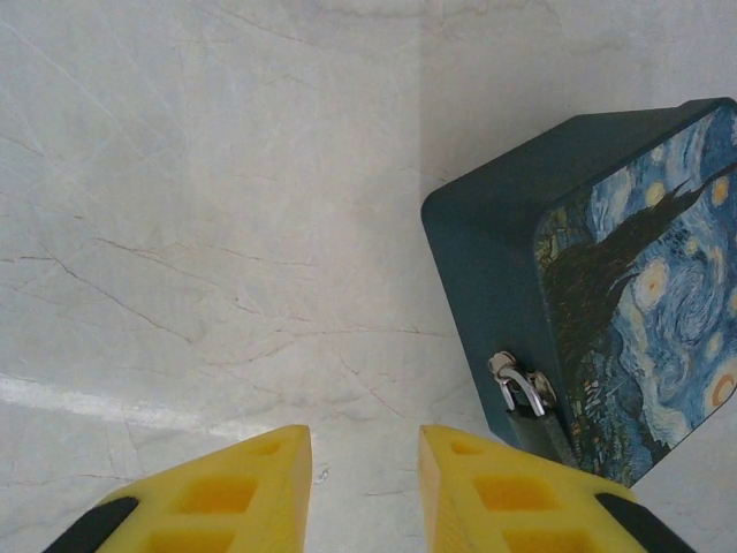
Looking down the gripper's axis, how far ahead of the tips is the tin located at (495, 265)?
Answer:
10.1 cm forward.
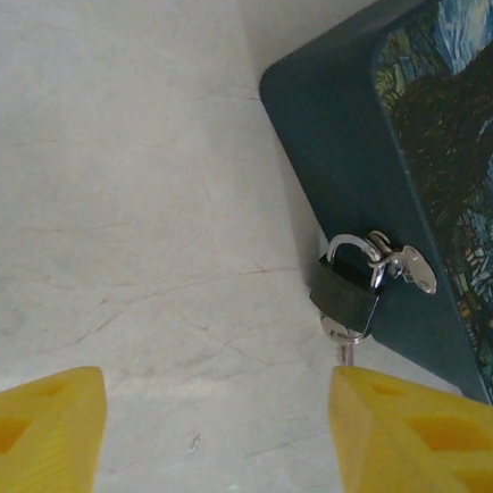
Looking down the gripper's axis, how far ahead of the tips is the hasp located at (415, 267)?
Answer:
7.4 cm forward.
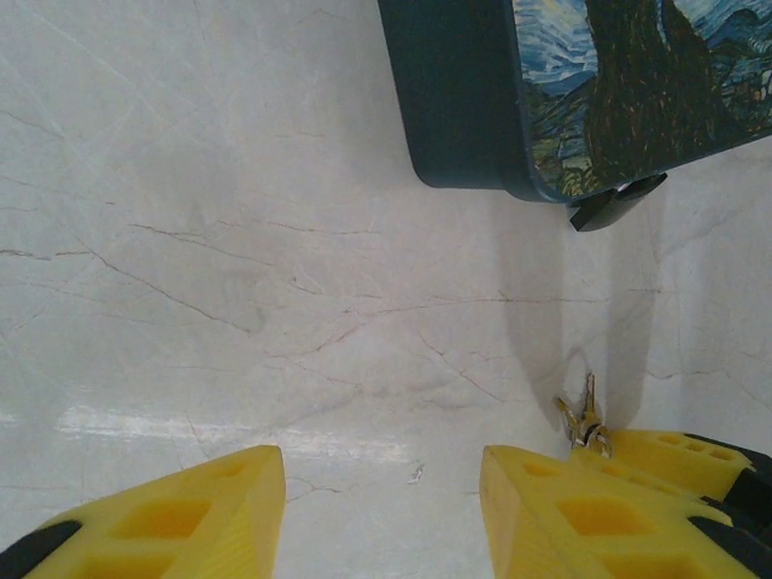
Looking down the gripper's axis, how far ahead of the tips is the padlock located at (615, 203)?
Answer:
12.2 cm forward.
